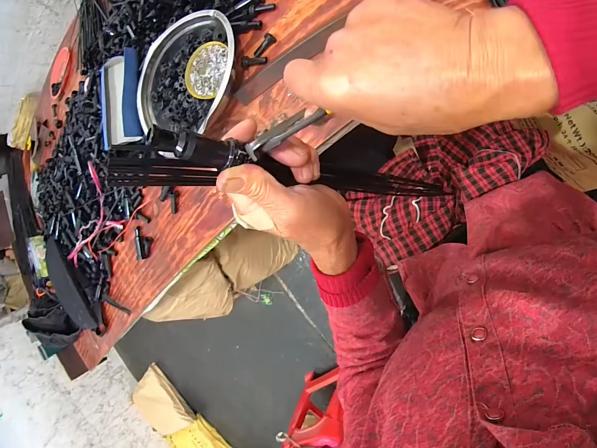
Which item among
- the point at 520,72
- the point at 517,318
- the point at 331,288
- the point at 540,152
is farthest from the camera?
the point at 540,152

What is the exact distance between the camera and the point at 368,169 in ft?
2.157

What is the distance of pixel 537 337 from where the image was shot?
5.90 inches

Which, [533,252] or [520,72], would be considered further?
[533,252]

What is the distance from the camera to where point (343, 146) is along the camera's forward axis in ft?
1.992

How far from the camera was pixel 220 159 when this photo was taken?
0.198m

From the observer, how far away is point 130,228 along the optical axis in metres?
0.613

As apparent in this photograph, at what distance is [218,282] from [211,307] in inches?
6.05

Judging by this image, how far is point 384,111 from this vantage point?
0.138 meters

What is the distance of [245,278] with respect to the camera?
1168 mm

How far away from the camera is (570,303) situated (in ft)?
0.421

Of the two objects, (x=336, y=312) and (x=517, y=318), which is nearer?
(x=517, y=318)

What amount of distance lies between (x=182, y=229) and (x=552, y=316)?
540 millimetres

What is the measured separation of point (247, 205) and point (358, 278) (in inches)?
4.94

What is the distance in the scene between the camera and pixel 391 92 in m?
0.130

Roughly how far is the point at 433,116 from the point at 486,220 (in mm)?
306

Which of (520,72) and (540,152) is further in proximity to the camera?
(540,152)

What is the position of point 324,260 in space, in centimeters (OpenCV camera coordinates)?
(2.1, 3.1, 26.2)

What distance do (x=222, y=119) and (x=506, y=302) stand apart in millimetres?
433

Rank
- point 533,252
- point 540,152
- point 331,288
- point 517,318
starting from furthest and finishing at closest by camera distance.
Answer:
point 540,152 → point 331,288 → point 533,252 → point 517,318

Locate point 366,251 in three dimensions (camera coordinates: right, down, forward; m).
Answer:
(0.064, 0.026, 0.291)

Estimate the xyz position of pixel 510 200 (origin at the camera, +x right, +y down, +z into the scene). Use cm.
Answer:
(30.0, -3.2, 37.3)

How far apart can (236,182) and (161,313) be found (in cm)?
95.5
